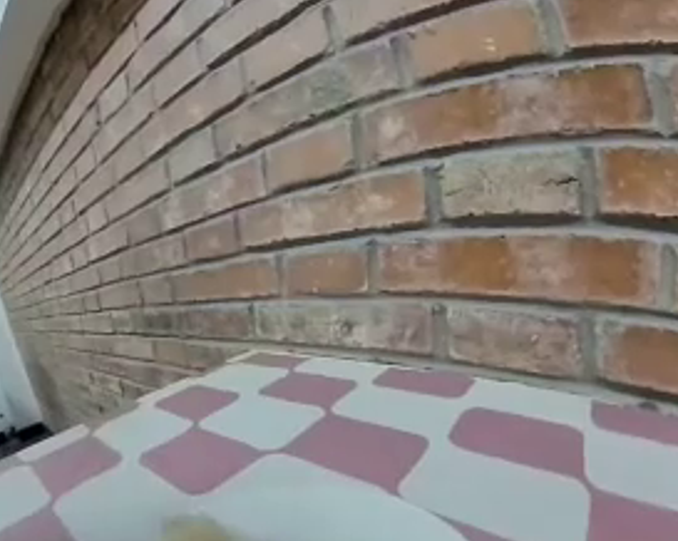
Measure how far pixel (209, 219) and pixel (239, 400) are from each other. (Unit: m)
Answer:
0.294
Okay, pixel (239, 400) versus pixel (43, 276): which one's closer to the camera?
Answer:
pixel (239, 400)
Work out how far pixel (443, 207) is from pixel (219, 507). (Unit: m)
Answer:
0.301
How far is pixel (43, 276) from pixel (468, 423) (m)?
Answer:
1.351
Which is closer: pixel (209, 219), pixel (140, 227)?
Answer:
pixel (209, 219)
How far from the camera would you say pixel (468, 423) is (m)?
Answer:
0.262
